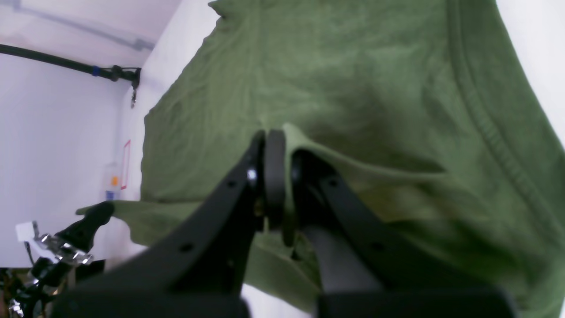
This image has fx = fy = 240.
quick q: the point at (543, 114) farther from cam than the point at (10, 51)?
Options: Yes | No

No

From the camera's point of view, is the point at (273, 102) or the point at (517, 270) farther away?
Options: the point at (273, 102) | the point at (517, 270)

the point at (273, 102)

Which sits closer to the camera, the point at (137, 119) or the point at (481, 118), in this frame?
Options: the point at (137, 119) | the point at (481, 118)

the point at (481, 118)

Report the depth value at the point at (274, 122).
Options: 0.361m | 0.582m | 0.224m

0.224m

distance from the point at (273, 102) to the point at (517, 270)?
Options: 0.285m | 0.196m

0.196m

